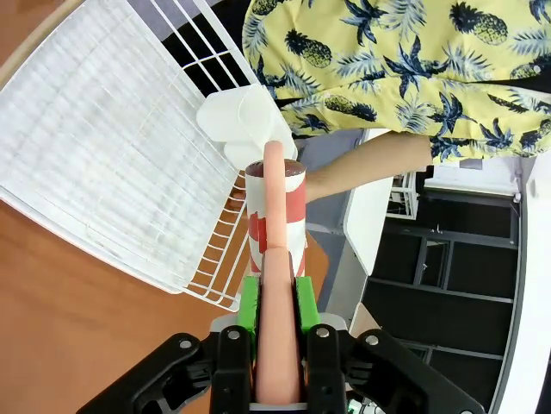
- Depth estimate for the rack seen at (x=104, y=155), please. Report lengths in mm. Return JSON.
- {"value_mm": 375}
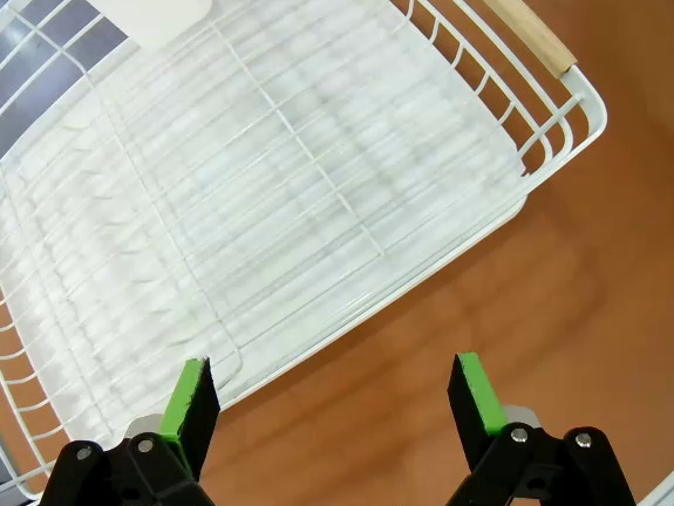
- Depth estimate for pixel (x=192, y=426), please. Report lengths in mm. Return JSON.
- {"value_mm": 114}
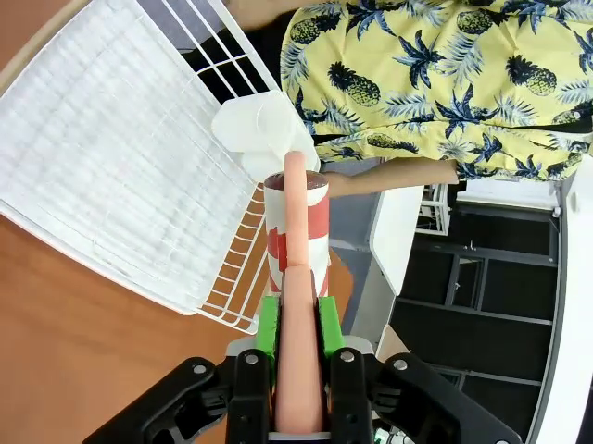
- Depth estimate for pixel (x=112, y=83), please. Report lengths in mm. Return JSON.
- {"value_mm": 354}
